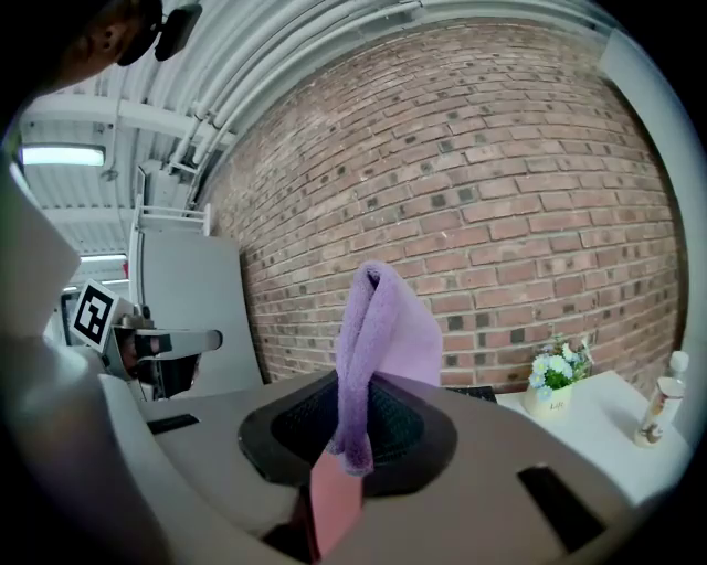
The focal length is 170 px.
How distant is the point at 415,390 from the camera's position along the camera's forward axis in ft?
0.251

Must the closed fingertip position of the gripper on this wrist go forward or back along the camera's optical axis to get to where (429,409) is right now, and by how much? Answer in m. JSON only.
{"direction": "back", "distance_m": 0.049}

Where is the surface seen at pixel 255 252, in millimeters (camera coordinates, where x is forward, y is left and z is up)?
(841, 554, 198)

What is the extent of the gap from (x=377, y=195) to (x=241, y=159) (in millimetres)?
1196

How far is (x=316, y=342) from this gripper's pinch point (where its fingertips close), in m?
0.622

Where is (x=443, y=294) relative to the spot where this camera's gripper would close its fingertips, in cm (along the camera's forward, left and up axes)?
(33.9, -26.0, 3.4)

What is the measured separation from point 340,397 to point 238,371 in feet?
3.057

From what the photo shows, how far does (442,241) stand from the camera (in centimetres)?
43.3

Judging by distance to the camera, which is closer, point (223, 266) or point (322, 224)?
point (322, 224)

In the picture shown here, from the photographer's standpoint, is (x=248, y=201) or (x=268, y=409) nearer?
(x=268, y=409)

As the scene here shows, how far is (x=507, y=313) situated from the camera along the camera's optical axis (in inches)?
14.27

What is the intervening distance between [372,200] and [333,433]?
22.87 inches

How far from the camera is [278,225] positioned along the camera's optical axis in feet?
2.405

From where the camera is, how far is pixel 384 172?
1.595 ft

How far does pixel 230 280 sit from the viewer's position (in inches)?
29.70

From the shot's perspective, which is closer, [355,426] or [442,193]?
[355,426]

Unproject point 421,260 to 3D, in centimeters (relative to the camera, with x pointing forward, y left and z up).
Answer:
(46.7, -19.5, 7.8)

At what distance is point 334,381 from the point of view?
9.1 centimetres

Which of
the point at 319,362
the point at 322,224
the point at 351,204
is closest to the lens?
the point at 351,204

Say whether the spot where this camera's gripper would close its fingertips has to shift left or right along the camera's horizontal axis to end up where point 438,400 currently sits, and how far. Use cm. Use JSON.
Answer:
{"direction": "right", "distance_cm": 4.6}

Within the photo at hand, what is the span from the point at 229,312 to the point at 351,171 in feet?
2.825

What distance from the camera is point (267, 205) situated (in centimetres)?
76.9

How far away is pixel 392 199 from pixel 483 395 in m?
0.641

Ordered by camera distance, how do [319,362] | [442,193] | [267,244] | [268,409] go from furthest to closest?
1. [267,244]
2. [319,362]
3. [442,193]
4. [268,409]

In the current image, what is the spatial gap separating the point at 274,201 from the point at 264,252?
0.873 feet

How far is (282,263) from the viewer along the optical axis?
74.0cm

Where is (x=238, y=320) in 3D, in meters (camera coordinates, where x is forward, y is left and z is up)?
(0.768, 0.617, -0.175)
